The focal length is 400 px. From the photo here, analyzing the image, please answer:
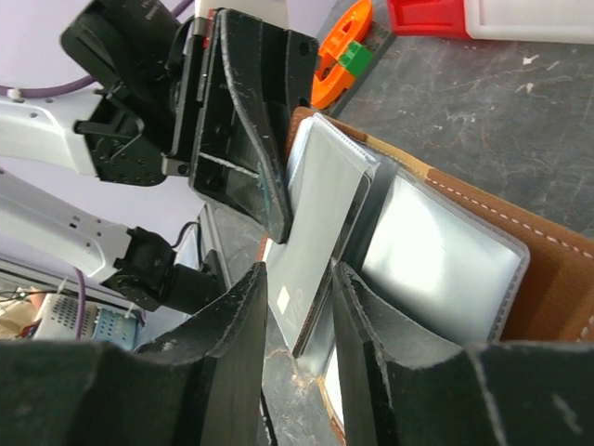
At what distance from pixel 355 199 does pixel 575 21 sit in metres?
0.18

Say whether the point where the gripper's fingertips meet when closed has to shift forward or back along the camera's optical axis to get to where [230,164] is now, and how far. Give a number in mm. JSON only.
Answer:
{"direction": "forward", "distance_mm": 69}

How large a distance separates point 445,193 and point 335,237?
4.5 centimetres

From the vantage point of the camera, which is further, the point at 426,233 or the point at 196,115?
the point at 196,115

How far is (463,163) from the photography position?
0.938 feet

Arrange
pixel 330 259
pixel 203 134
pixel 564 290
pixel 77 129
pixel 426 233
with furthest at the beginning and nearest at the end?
pixel 77 129 → pixel 203 134 → pixel 330 259 → pixel 426 233 → pixel 564 290

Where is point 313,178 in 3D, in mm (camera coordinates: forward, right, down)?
(169, 7, -18)

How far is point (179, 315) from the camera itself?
0.69 meters

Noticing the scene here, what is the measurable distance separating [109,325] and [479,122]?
0.82 meters

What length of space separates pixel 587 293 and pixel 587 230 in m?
0.14

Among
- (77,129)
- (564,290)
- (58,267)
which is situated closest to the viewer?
(564,290)

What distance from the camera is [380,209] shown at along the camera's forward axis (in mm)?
137

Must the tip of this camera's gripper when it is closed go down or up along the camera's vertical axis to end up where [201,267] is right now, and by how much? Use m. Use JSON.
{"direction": "down", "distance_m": 0.052}

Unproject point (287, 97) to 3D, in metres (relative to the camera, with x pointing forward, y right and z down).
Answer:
(0.216, -0.005, -0.068)

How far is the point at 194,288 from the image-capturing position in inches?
21.92

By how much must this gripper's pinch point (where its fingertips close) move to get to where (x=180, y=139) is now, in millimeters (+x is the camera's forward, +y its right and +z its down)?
(86, -69, -66)

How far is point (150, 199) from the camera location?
32.56 inches

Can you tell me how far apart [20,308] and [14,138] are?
0.66 m

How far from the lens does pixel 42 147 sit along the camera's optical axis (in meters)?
0.33

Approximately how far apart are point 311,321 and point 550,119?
199mm

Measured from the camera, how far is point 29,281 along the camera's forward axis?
0.80 m

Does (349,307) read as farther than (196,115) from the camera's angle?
No

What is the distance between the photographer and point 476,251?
0.10 metres

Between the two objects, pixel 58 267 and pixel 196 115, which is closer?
pixel 196 115

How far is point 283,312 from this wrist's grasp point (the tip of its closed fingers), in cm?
3.7

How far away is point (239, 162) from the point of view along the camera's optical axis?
8.59 inches

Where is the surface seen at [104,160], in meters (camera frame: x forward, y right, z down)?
(0.330, -0.158, -0.051)
